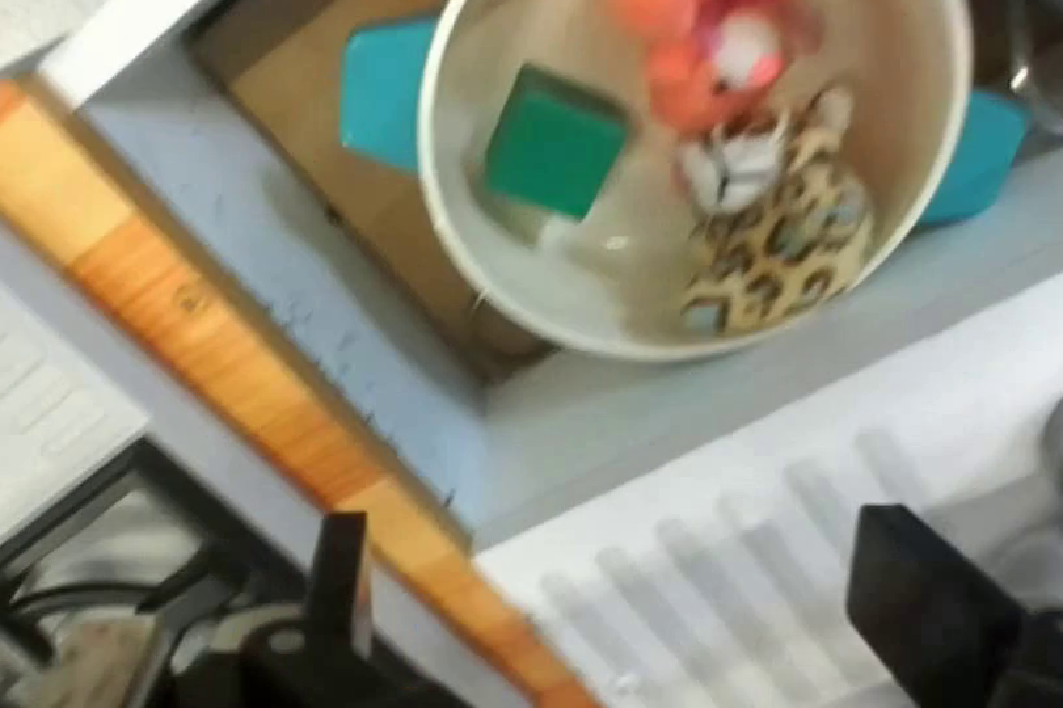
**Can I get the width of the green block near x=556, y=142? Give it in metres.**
Roughly 0.033 m

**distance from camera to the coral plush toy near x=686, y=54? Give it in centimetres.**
Roughly 24.4 cm

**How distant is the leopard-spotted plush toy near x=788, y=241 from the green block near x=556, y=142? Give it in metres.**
Roughly 0.066 m

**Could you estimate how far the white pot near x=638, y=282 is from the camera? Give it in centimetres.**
Roughly 26.9 cm

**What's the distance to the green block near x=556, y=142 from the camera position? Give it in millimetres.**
Roughly 257 mm

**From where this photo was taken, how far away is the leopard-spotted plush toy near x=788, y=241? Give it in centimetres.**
Roughly 24.3 cm

